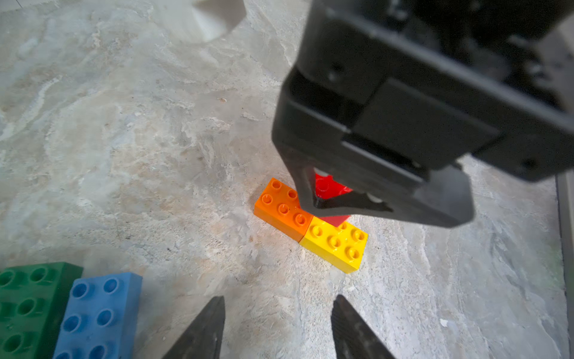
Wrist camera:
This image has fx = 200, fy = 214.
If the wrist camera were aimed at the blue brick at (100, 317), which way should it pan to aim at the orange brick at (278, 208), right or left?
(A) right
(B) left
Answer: A
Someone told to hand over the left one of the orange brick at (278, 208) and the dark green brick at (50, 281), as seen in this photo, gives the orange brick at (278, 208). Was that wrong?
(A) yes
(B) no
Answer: A
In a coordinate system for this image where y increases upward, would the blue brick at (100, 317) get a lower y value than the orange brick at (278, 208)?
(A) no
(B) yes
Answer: B
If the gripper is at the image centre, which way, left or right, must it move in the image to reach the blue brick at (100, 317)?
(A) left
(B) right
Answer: A
